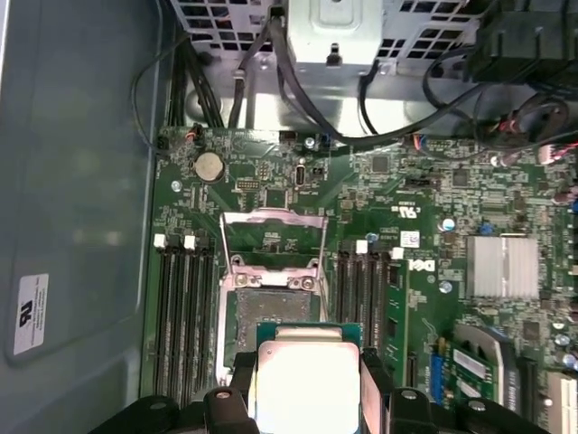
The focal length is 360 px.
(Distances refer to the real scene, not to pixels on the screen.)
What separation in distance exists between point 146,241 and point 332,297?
0.446ft

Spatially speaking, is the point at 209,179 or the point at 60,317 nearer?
the point at 60,317

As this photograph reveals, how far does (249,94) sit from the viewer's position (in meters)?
0.279

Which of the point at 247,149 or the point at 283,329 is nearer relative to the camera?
the point at 283,329

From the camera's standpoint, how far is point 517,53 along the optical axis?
0.187 m

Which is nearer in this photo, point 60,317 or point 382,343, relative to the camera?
point 60,317

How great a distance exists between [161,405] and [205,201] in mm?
172

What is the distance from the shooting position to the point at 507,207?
256mm

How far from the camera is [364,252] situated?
238 mm

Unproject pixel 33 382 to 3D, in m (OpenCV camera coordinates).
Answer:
(-0.105, 0.067, 0.147)

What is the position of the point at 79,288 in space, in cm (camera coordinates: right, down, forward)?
(-10.3, 3.4, 17.6)

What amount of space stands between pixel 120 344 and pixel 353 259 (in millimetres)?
161

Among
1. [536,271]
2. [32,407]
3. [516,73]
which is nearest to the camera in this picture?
[32,407]

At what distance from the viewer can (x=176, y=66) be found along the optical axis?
0.279 metres

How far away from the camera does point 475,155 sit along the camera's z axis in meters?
0.252

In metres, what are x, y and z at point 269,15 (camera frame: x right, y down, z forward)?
(-0.010, -0.117, 0.204)

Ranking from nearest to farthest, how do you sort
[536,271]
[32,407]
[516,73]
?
[32,407]
[516,73]
[536,271]

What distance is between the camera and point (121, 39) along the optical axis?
0.677 ft

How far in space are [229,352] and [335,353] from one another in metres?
0.122

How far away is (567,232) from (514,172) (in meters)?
0.057

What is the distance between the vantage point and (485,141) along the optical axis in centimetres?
25.3

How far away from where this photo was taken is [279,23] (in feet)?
0.652

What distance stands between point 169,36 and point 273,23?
0.106 metres
